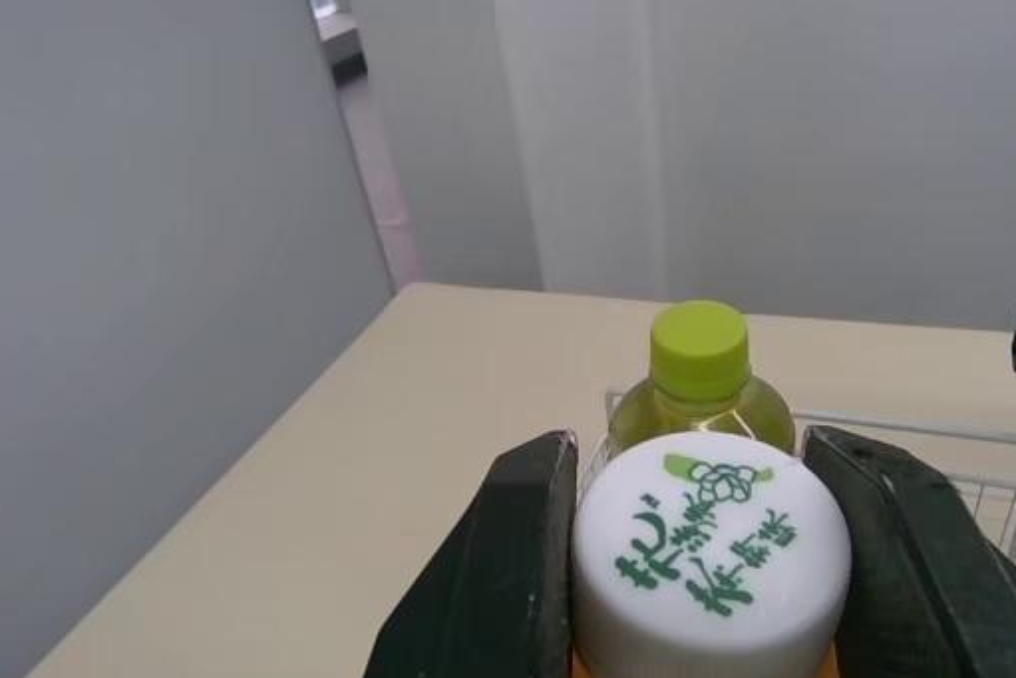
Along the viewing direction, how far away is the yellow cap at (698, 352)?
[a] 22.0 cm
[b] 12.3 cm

[a] 22.0 cm

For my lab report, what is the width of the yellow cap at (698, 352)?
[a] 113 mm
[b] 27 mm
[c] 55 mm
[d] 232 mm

[b] 27 mm

